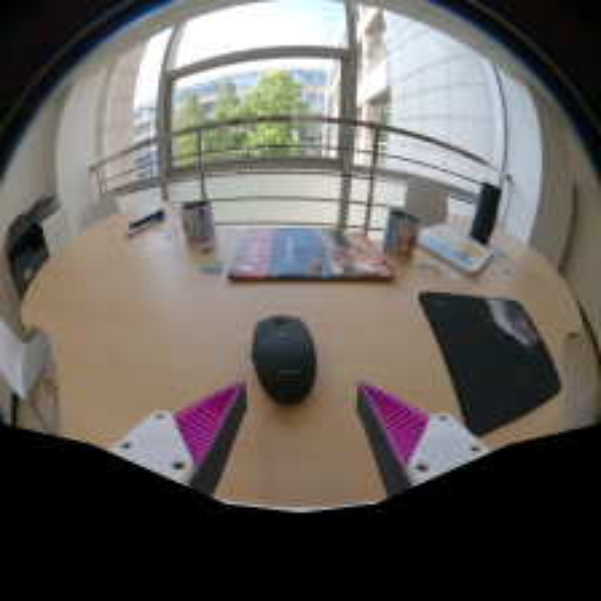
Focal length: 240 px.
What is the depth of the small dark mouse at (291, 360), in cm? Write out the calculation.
Actual size ≈ 5.9 cm
Edge pixels: (253, 360), (315, 360)
Size in the image = 315 − 253 = 62 px
Depth = focal length × actual size / size in the image = 240 × 5.9 / 62 = 22.8 cm
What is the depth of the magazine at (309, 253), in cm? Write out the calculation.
Actual size ≈ 27.4 cm
Edge pixels: (237, 252), (379, 255)
Size in the image = √((379 − 237)² + (255 − 252)²) = 142 px
Depth = focal length × actual size / size in the image = 240 × 27.4 / 142 = 46.3 cm
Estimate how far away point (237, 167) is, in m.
1.548
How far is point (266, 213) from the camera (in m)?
1.767
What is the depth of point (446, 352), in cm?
25.3
